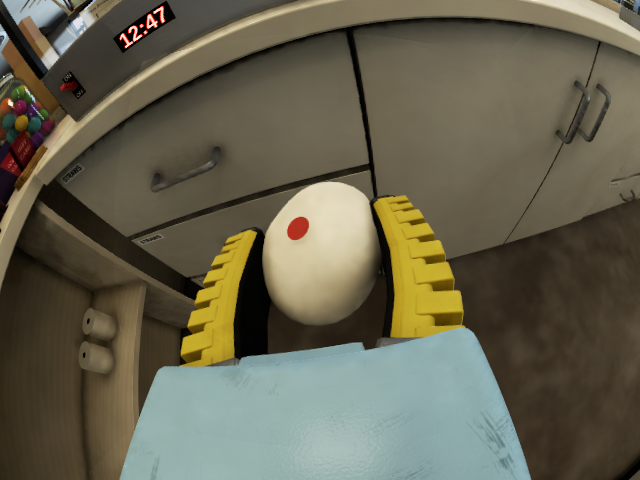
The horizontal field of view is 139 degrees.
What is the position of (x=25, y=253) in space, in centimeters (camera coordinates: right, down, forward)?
(-79.5, 3.6, 38.6)

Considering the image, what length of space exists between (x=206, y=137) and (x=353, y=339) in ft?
2.485

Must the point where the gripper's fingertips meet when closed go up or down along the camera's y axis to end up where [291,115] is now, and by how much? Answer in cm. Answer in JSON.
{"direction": "up", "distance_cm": 16.4}

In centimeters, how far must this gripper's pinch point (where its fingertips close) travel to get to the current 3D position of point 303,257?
3.1

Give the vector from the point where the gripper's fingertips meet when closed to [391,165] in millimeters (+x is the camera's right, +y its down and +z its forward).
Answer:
(119, -124, 276)

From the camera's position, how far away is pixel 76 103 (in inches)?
9.52

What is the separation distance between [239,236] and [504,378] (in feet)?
3.095

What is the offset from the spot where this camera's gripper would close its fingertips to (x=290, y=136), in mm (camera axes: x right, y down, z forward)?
(-41, -145, 209)

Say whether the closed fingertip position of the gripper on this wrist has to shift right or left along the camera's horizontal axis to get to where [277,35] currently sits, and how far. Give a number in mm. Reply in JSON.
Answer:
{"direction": "left", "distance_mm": 43}

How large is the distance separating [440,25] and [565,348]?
41.63 inches

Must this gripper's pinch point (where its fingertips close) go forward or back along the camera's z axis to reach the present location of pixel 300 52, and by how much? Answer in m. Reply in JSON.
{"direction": "forward", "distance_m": 0.105}

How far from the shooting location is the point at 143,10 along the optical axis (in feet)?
0.577

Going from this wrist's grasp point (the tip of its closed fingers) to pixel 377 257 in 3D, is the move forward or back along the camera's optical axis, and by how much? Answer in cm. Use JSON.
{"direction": "back", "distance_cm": 2.7}

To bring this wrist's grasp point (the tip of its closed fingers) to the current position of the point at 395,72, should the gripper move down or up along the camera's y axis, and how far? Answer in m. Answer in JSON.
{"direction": "up", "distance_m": 0.208}

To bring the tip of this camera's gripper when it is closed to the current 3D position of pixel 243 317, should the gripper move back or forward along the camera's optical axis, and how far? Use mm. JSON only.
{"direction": "back", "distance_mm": 52}

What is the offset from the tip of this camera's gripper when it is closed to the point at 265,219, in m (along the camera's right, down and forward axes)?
(-0.107, -0.040, 0.368)

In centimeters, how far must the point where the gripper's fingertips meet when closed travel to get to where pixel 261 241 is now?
3.1

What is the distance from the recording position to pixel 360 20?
199mm

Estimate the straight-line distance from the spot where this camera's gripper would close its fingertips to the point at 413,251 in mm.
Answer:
63

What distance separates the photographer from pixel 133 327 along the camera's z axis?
517 millimetres
